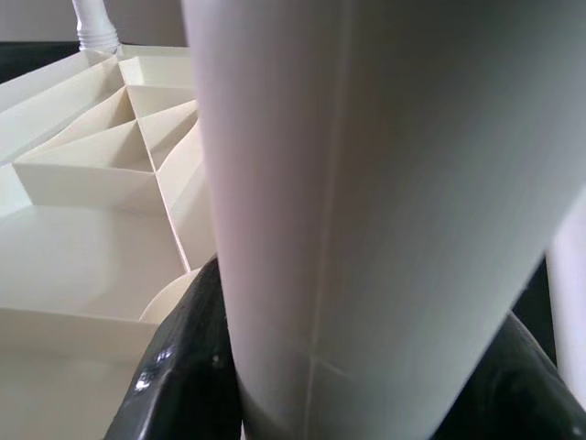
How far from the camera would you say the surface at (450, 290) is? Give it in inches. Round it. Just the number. 2
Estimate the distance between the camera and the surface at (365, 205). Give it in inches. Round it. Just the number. 2
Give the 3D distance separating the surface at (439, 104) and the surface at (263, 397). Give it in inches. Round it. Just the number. 2
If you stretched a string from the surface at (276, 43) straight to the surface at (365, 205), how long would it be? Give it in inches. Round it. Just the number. 1
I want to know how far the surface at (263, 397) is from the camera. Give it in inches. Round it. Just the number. 2
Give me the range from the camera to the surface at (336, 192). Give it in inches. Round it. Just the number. 2
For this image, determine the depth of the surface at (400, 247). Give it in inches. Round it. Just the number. 2
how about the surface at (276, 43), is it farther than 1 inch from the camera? yes
